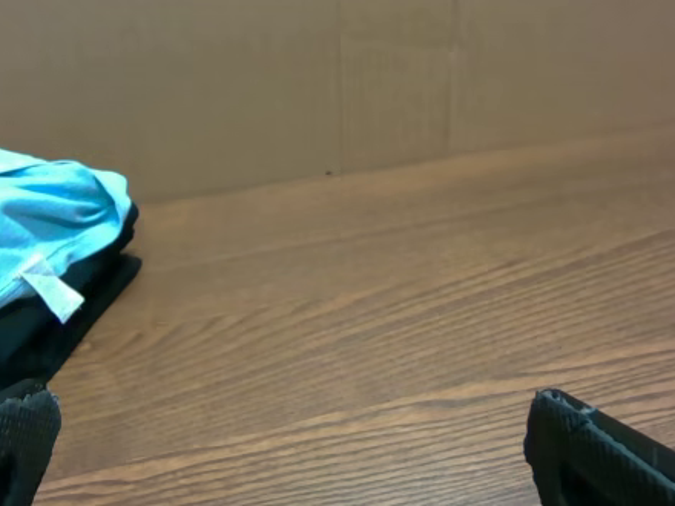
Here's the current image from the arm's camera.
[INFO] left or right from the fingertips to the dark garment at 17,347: Left
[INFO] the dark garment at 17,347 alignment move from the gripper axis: 180 millimeters to the left, 138 millimeters down
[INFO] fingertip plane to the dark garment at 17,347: 185 millimeters
